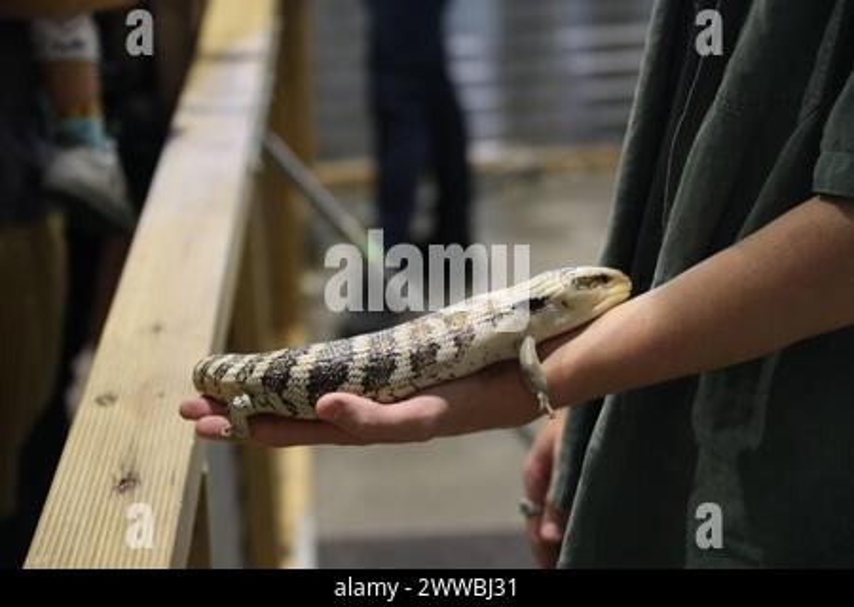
(1) Looking at this photo, what's the depth of the spot at pixel (241, 36), in m? A rough figure will do. Answer in a sentence.
Solution: The camera is separated from the spot at pixel (241, 36) by 3.1 m.
(2) The spot at pixel (853, 126) nearer to the lens than the spot at pixel (21, 143)? True or false?
Solution: true
(3) I'd like the distance from the camera to the shoe located at (92, 188). I need it in m. A rough figure will do. Answer in a sentence.
Solution: The camera sees the shoe located at (92, 188) at a depth of 2.7 m.
(4) Please tell me the depth of the spot at pixel (67, 503) as seen from the camera. I need it in m. A rough figure will do. Answer in a sentence.
Solution: The distance from the camera to the spot at pixel (67, 503) is 1.8 m.
